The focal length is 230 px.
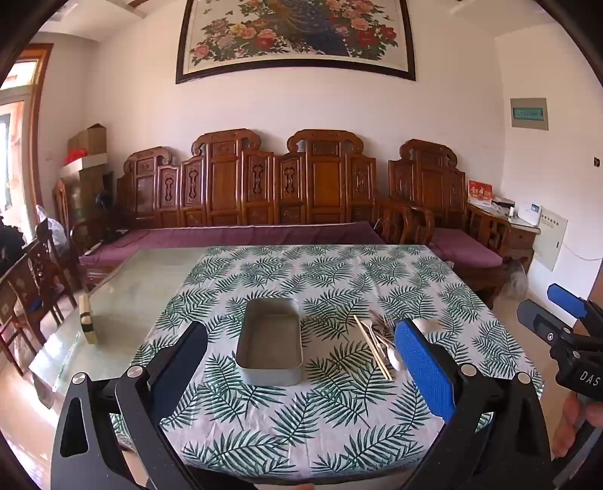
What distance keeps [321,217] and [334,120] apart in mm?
698

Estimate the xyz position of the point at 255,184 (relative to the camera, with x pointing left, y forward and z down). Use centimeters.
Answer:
(31.2, 150.7, -49.1)

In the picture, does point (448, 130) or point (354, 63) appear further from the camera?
point (448, 130)

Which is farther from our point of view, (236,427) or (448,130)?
(448,130)

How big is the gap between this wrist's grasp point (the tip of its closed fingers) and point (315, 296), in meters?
0.52

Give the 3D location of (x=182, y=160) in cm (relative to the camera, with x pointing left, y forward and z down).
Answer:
(90.7, 149.3, -73.4)

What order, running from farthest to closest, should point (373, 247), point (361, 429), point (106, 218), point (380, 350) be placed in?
point (106, 218)
point (373, 247)
point (380, 350)
point (361, 429)

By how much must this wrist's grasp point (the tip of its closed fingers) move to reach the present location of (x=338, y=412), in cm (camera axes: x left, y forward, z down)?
(-6.5, 19.6, 23.1)

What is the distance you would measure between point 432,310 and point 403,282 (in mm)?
158

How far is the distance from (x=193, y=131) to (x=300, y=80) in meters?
0.85

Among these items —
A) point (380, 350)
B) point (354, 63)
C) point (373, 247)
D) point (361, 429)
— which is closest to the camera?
point (361, 429)

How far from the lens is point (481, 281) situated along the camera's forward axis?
106.3 cm

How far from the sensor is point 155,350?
424 mm

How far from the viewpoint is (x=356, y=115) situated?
137.8 centimetres

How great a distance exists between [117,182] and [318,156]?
5.646 feet

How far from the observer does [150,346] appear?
431 millimetres

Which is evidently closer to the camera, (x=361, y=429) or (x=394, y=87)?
(x=361, y=429)

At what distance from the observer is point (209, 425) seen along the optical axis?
0.953 ft

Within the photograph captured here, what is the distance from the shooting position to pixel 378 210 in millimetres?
1487

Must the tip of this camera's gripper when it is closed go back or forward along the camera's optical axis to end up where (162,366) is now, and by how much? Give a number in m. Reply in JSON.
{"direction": "back", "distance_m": 0.059}

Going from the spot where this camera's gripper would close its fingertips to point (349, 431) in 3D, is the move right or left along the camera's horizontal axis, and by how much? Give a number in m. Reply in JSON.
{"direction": "right", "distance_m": 0.079}

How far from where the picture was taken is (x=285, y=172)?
4.895ft

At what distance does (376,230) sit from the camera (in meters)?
1.42

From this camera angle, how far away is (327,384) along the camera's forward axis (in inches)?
15.09

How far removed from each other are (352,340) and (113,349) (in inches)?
23.23

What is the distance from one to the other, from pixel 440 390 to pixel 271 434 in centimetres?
33.8

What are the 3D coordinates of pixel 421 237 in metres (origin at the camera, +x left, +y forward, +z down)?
(-0.621, 1.086, -0.098)
